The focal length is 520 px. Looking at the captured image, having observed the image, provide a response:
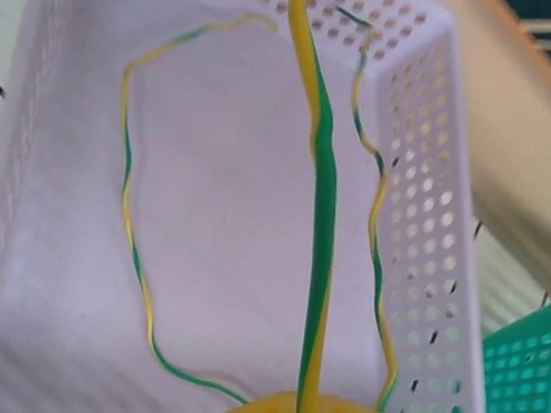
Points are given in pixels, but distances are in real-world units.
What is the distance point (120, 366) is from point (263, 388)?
3.29 inches

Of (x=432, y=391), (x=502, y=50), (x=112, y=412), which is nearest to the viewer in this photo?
(x=112, y=412)

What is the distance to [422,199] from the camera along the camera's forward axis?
352 millimetres

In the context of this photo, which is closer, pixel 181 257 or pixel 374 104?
pixel 181 257

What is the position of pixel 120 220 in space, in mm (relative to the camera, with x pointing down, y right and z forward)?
(8, -85, 286)

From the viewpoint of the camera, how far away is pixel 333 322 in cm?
33.3

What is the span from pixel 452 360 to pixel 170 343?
0.536ft

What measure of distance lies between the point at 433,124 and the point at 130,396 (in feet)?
0.858

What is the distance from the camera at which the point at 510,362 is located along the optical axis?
331mm

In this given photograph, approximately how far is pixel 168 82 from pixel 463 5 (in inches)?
8.50

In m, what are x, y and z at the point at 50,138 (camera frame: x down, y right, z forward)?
(-0.036, -0.120, 0.281)

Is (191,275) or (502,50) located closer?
(191,275)

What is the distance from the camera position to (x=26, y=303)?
0.251 meters

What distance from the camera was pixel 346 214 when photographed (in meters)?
0.366

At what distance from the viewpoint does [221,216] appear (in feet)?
1.042

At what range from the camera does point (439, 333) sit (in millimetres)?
308

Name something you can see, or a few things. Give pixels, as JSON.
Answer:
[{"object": "yellow-green cable", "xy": [321, 177]}]

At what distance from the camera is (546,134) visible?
0.402 meters
